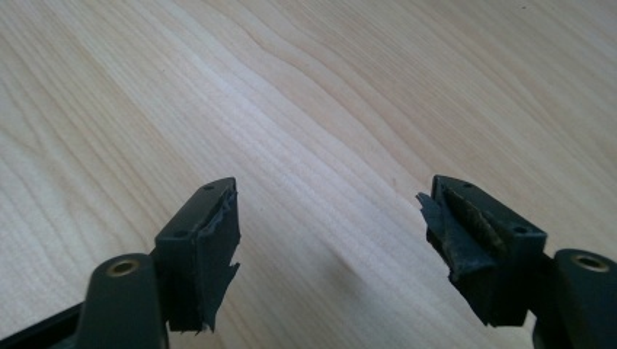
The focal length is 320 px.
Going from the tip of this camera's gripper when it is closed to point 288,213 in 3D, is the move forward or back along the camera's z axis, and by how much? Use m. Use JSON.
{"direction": "forward", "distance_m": 0.019}

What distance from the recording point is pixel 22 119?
119 mm

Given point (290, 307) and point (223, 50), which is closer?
point (290, 307)

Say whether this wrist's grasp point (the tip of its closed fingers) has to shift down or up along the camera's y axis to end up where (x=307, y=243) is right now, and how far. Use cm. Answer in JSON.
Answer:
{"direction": "down", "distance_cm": 2.1}

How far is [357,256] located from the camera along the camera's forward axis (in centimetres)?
13.0

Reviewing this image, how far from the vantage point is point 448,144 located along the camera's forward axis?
169 mm

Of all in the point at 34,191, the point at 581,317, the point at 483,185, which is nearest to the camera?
the point at 581,317

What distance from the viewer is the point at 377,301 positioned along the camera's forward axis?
0.12 meters

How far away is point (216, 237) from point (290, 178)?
0.07m

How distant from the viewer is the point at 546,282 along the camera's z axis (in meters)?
0.06

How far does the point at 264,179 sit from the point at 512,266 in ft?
0.31

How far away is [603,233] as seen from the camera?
17.0cm

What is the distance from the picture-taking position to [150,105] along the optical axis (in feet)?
0.44

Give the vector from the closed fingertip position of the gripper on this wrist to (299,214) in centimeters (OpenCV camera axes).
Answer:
(-1.3, 1.0, 1.9)

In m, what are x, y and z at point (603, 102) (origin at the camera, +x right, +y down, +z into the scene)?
(0.207, -0.051, 0.220)

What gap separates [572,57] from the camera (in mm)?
236

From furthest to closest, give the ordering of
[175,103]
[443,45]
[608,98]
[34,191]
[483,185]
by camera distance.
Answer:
[608,98] → [443,45] → [483,185] → [175,103] → [34,191]

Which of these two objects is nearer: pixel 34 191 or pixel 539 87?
pixel 34 191

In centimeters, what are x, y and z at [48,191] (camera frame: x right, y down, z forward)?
(-9.2, 0.6, 11.1)

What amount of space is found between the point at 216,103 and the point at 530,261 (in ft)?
0.42

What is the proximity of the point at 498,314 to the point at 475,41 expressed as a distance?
204 mm

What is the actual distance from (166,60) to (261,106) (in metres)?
0.05

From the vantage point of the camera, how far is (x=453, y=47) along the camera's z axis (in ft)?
0.67

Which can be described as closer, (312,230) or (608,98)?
(312,230)

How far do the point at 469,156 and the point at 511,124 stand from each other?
0.04 meters

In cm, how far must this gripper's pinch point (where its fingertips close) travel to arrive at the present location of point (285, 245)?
3.0

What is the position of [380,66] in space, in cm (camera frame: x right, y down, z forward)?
(4.2, -6.2, 18.1)
